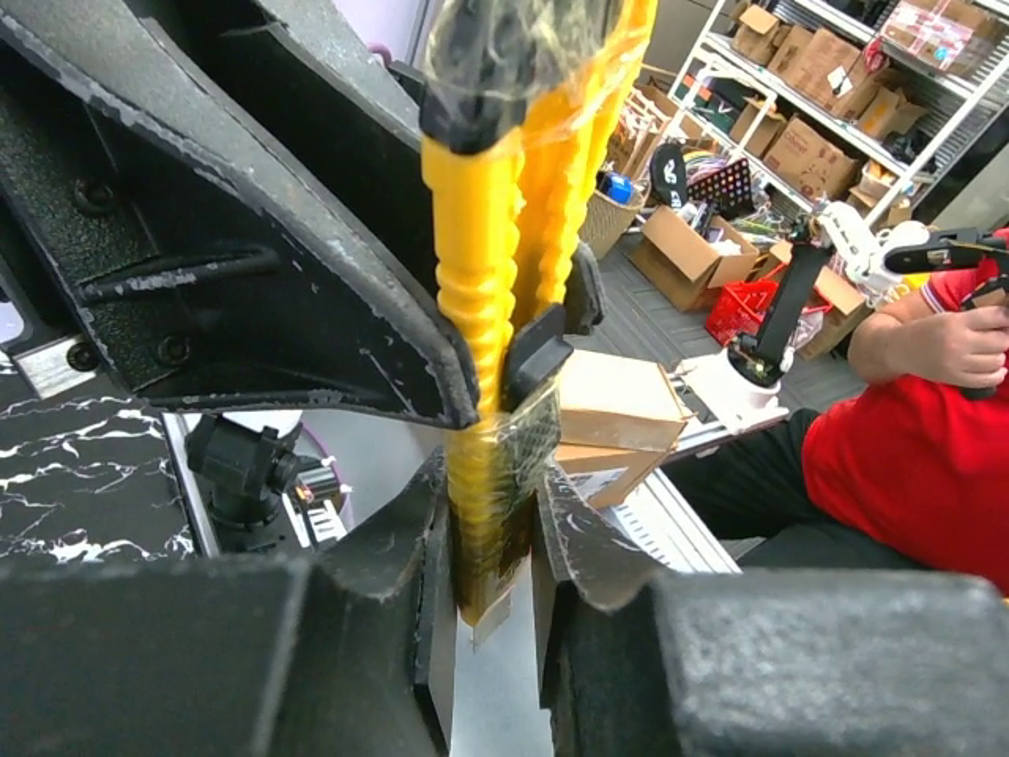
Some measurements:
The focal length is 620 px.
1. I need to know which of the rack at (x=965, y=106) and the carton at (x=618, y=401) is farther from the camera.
The rack is farther.
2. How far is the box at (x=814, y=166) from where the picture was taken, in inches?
The camera is 138.8 inches from the box at (x=814, y=166).
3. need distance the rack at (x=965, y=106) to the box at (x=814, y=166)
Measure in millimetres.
My estimate is 732 millimetres.
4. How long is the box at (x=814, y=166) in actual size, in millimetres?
Around 498 millimetres long.
